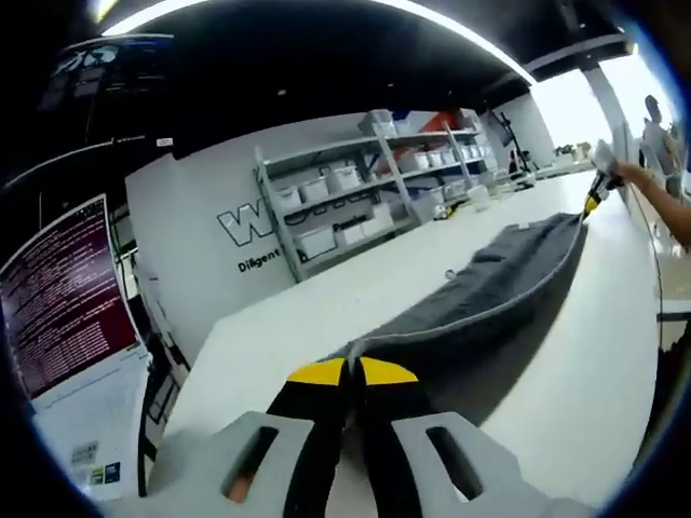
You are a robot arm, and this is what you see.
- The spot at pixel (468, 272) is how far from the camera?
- Roughly 41 centimeters.
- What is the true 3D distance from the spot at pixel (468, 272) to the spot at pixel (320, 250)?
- Roughly 219 centimeters.
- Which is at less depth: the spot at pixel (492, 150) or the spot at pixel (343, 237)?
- The spot at pixel (343, 237).
